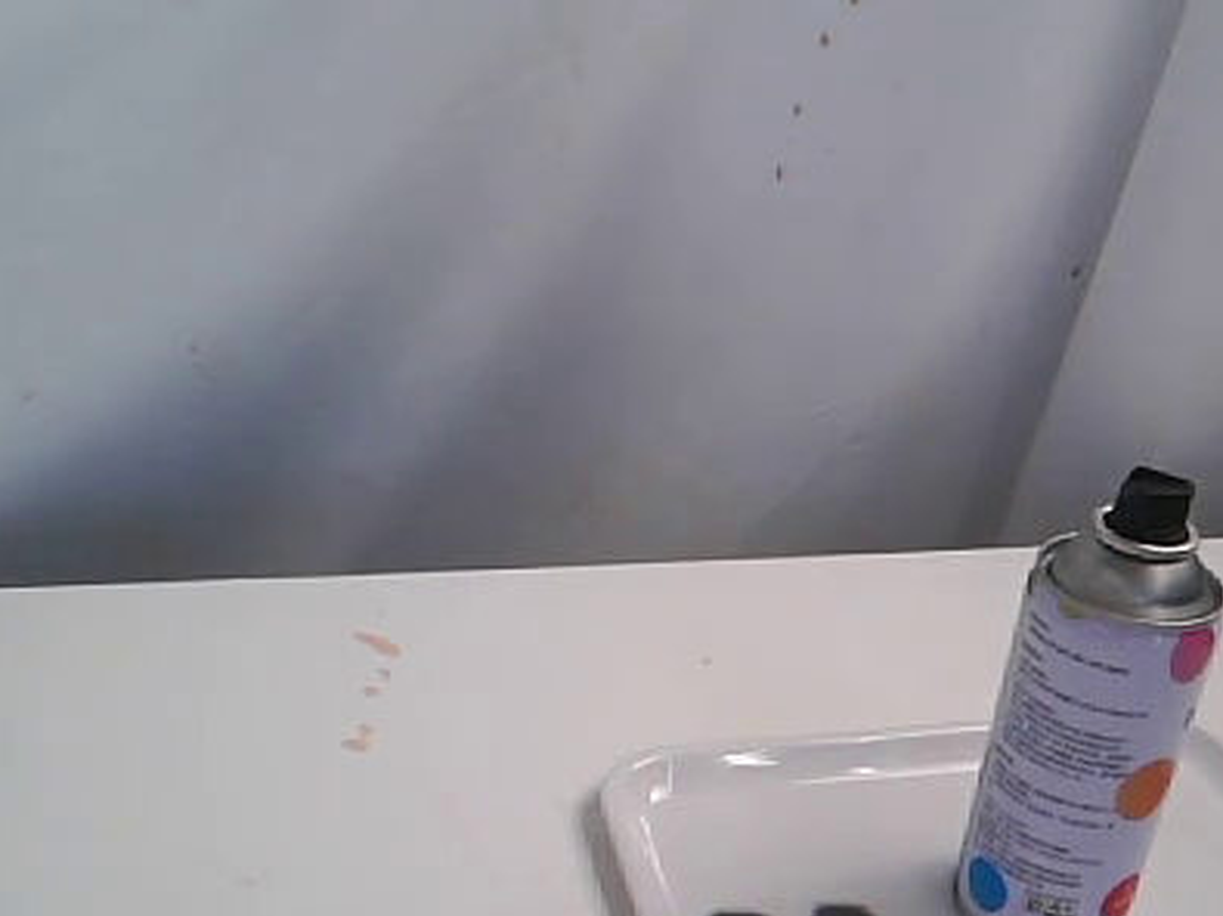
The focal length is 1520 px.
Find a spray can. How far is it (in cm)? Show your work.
Location: (1091, 765)
Edges: (1001, 692), (1187, 739)
Size in pixels = sqrt((1187 - 1001)^2 + (739 - 692)^2) = 192 px
Actual size: about 6.1 cm
Depth = focal length * actual size / size in pixels = 1520 * 6.1 / 192 = 48.3 cm
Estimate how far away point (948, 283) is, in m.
0.898
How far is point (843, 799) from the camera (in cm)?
61.2
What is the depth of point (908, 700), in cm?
68.4
